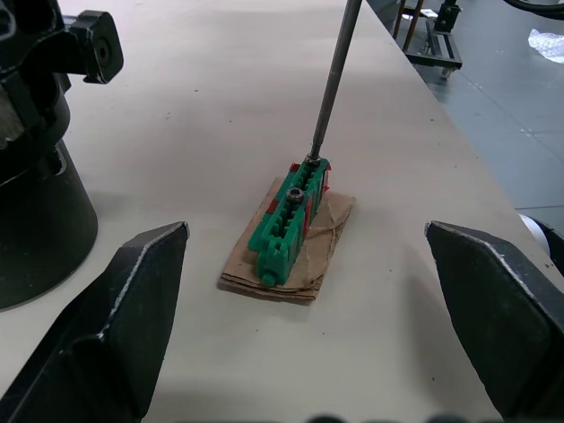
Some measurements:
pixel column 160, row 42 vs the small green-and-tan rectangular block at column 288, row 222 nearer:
the small green-and-tan rectangular block at column 288, row 222
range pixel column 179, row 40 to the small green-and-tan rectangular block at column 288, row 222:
0.18m
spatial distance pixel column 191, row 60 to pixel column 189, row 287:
0.16m
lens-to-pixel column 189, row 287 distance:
0.10m
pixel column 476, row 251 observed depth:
0.08m
